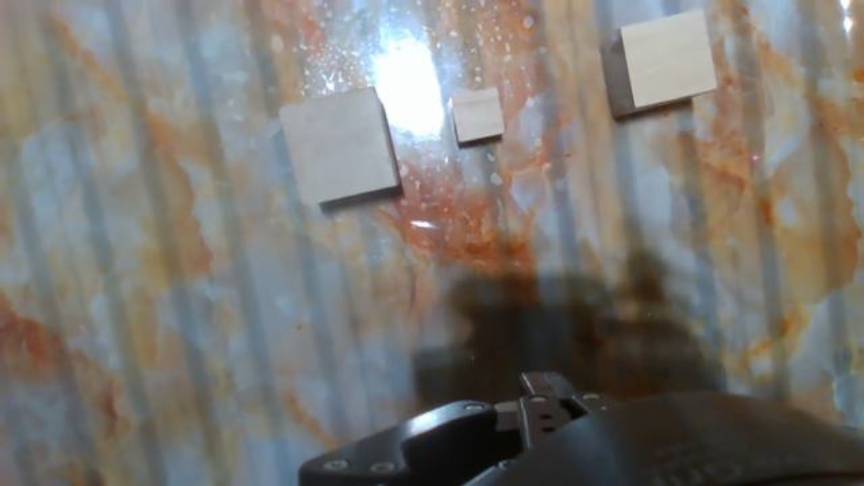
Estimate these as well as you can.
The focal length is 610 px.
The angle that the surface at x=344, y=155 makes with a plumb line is 89°.
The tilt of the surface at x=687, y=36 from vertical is 89°.
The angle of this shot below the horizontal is 83°.
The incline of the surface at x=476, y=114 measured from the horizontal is 3°.
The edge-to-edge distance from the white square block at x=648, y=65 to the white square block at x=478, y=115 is 2.8in.
